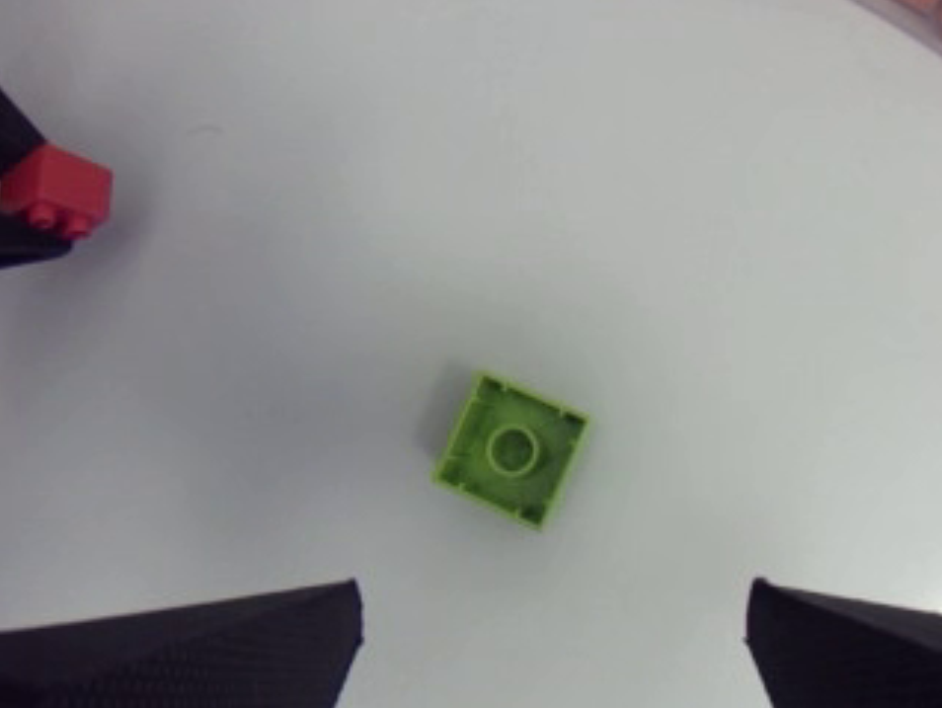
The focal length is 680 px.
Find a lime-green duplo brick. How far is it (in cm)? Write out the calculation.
Position in the image: (513, 442)
Edge pixels: (458, 426), (566, 474)
Apparent span = √((566 − 458)² + (474 − 426)²) = 118 px
Physical span ≈ 3.1 cm
Depth = focal length × physical span ÷ apparent span = 680 × 3.1 ÷ 118 = 17.9 cm
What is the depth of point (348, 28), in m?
0.210
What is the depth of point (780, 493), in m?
0.180
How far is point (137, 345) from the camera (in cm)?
21.1
